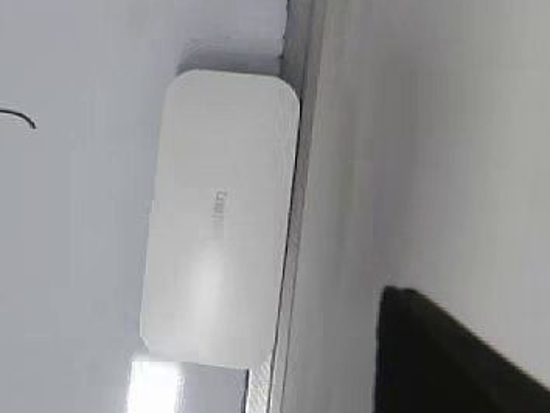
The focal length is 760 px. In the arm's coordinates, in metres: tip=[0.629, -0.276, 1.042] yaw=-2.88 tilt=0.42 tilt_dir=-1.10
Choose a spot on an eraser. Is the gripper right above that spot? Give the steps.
Eraser: at (216, 215)
Going straight down, the gripper lands at: (205, 229)
Error right in the picture ≈ 0.005 m
Error up in the picture ≈ 0.007 m
Picture right, in the arm's axes = (cos(yaw), sin(yaw)) = (cos(-2.88), sin(-2.88)) = (-0.966, -0.259)
Picture up, in the arm's axes = (-sin(yaw), cos(yaw)) = (0.259, -0.966)
Move = error right * picture right + error up * picture up = 0.005 * (-0.966, -0.259) + 0.007 * (0.259, -0.966) = (-0.003, -0.008) m
Target = tip + move = (0.629, -0.276) + (-0.003, -0.008) = (0.626, -0.284) m
Length of the move = sqrt((-0.003)^2 + (-0.008)^2) = 0.009 m
Lined up (within 0.02 m)? 0.009 < 0.02, so yes
